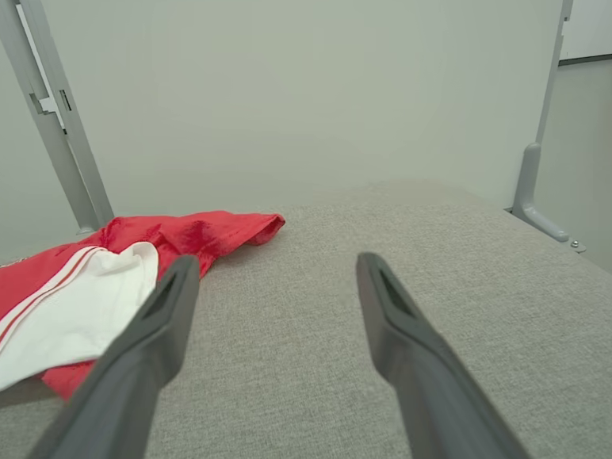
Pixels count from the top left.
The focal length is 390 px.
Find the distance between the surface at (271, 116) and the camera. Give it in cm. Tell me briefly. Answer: It's about 75.4 centimetres away.
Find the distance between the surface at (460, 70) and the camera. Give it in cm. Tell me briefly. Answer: It's about 82.6 centimetres away.
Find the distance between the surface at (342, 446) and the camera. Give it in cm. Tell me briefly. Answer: It's about 21.1 centimetres away.
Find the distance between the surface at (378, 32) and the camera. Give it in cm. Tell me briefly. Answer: It's about 74.2 centimetres away.
